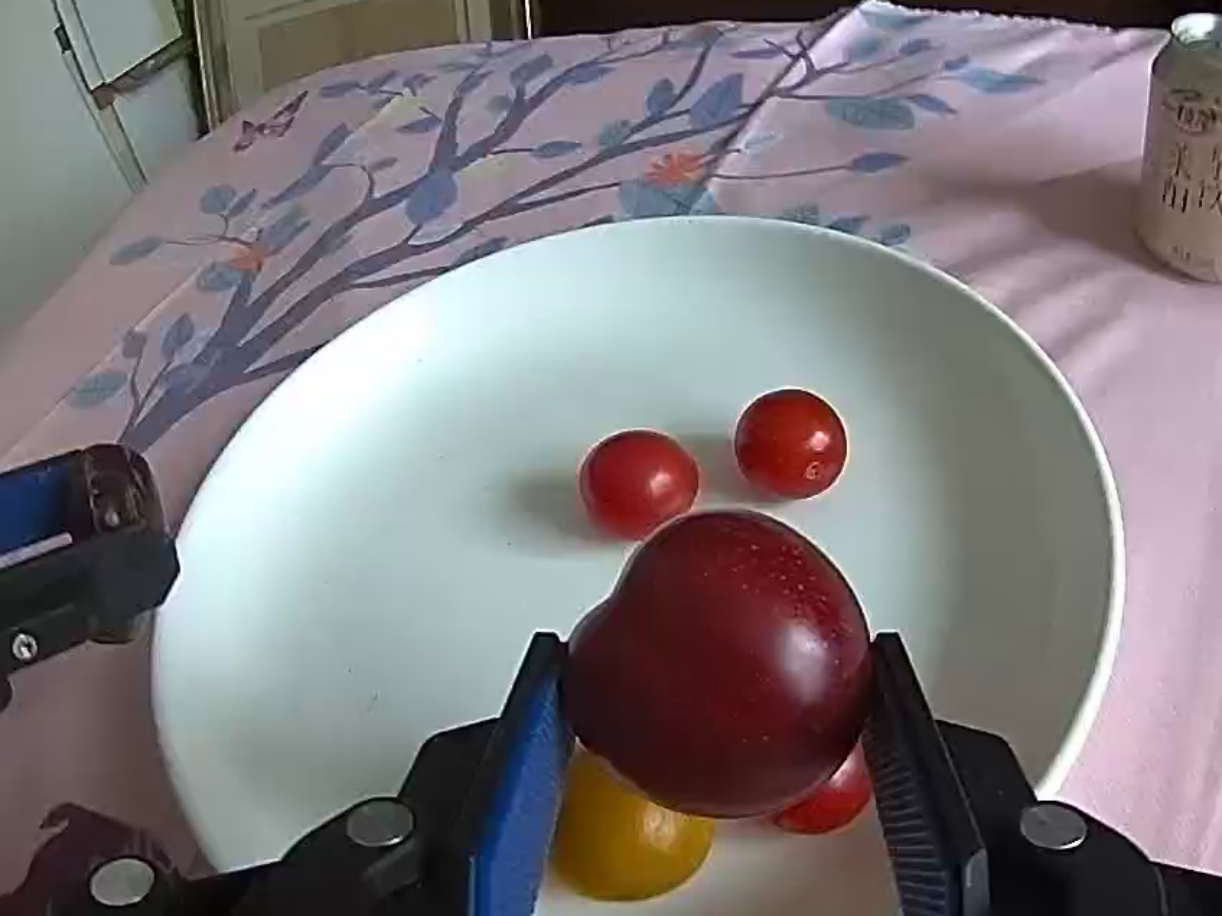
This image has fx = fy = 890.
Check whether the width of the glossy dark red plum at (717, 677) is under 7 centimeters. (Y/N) Y
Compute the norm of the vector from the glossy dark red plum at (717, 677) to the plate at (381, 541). approximately 18.6 centimeters
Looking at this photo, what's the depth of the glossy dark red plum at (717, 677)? approximately 10.3 centimeters
